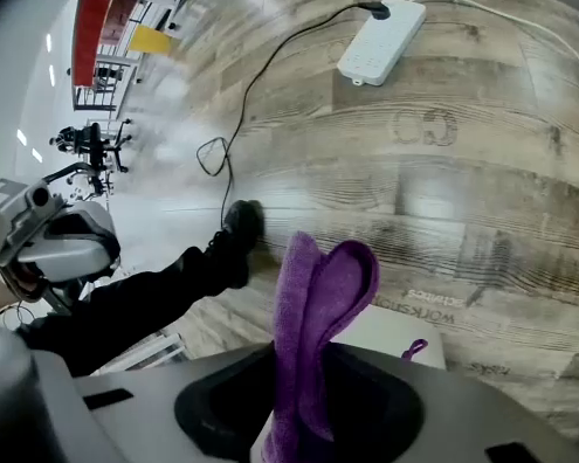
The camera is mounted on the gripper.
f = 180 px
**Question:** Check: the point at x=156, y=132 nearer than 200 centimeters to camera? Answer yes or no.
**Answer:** Yes.

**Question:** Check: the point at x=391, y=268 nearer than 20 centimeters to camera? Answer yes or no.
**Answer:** No.

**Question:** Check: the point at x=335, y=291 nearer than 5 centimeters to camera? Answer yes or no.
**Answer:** No.

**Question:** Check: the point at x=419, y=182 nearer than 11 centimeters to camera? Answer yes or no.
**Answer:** No.

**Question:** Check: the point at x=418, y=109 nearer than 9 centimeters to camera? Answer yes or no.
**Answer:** No.

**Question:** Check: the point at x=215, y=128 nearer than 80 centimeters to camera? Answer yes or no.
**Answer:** Yes.

